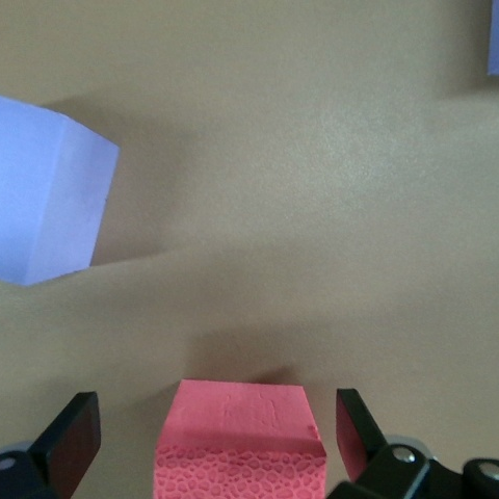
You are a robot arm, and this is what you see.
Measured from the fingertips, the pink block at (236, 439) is 0.025 m away.
